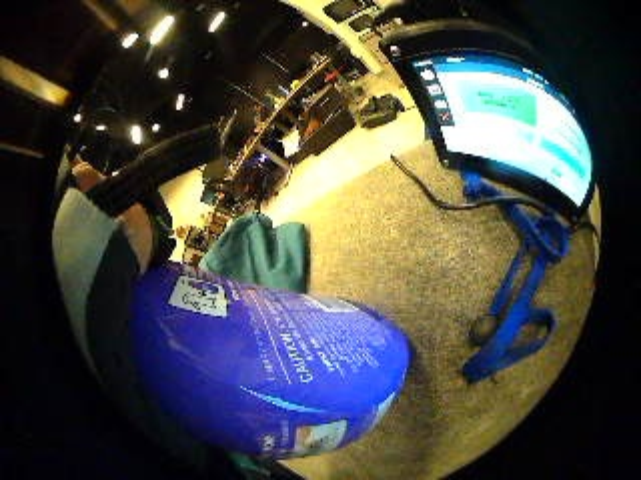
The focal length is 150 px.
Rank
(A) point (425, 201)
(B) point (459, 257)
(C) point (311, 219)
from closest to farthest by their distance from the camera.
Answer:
(B) point (459, 257)
(A) point (425, 201)
(C) point (311, 219)

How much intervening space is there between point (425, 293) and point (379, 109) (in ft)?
4.85

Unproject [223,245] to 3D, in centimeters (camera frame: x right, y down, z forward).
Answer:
(-13.4, 1.8, 17.5)

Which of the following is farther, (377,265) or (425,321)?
(377,265)

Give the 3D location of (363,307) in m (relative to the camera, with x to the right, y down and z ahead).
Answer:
(0.025, 0.050, 0.093)

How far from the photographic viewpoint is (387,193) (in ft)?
0.39

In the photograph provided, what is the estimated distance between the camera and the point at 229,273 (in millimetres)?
159

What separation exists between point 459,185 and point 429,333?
9.3 centimetres

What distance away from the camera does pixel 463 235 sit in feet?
0.22

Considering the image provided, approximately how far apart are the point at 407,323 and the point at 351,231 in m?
0.09

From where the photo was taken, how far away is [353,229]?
13.4 cm

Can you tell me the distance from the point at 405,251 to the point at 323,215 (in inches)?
4.09

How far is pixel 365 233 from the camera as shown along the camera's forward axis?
0.12 meters

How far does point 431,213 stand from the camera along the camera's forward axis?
3.41 inches

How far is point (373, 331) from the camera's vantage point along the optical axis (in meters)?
0.07

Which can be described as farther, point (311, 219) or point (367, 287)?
point (311, 219)

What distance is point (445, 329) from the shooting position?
0.189 feet

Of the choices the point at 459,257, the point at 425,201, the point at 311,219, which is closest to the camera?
the point at 459,257

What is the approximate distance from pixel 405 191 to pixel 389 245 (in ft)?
0.15

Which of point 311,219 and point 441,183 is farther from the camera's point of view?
point 311,219

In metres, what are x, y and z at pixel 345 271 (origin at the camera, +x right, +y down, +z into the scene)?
(0.017, 0.033, 0.124)

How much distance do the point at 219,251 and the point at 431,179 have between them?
0.23m

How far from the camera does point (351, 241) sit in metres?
0.13
